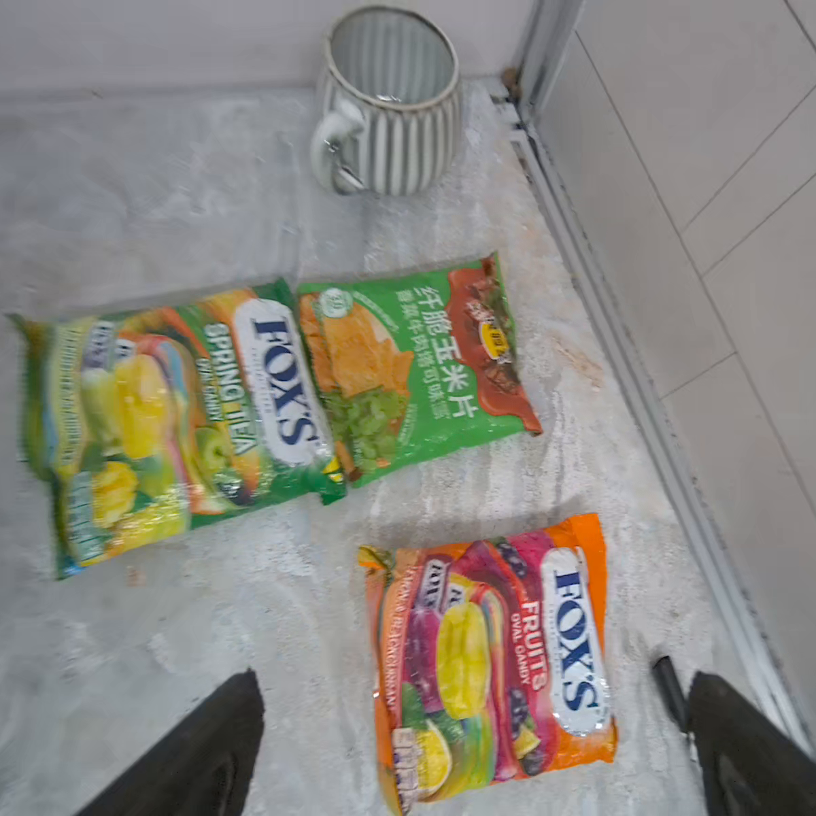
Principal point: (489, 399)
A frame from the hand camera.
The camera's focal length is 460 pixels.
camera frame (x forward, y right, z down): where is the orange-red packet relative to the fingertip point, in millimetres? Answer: (160, 10, 40)
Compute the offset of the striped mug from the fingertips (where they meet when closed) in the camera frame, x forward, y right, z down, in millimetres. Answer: (199, -53, -235)
